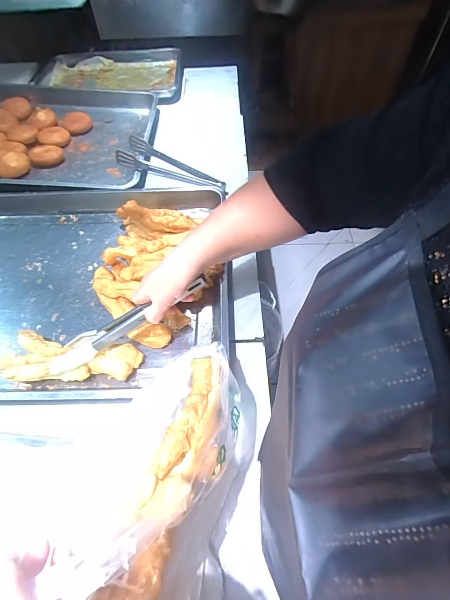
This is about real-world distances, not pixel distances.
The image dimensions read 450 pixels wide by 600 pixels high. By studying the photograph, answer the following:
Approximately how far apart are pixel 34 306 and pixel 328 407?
2.114 ft

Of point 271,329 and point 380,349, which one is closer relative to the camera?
point 380,349

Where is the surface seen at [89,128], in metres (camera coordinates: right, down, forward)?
(-0.438, -0.552, 1.039)

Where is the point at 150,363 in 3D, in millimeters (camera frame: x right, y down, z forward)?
(-133, 113, 578)

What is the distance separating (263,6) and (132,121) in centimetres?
164.1

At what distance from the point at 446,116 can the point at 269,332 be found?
924 millimetres

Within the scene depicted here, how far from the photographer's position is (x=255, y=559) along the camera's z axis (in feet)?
1.428

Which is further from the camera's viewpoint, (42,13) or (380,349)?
(42,13)

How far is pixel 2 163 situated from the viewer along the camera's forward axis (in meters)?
0.836

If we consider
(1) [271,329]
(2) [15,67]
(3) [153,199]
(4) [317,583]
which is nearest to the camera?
(4) [317,583]

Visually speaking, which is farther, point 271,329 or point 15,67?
point 15,67

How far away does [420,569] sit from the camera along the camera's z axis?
0.410 ft

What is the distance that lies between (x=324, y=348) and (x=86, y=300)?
56.9cm

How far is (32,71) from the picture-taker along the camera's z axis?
4.210 feet

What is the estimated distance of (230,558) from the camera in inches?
16.95

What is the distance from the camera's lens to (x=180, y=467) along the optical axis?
38.5cm

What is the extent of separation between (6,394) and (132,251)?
0.325 m

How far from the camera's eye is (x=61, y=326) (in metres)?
0.622

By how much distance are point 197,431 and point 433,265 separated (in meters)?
0.341

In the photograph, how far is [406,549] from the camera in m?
0.132

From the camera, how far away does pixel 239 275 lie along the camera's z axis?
688mm

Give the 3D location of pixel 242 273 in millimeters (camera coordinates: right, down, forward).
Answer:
(37, -56, 690)

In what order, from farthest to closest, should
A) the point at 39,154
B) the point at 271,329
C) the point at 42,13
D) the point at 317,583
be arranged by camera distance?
the point at 42,13
the point at 271,329
the point at 39,154
the point at 317,583
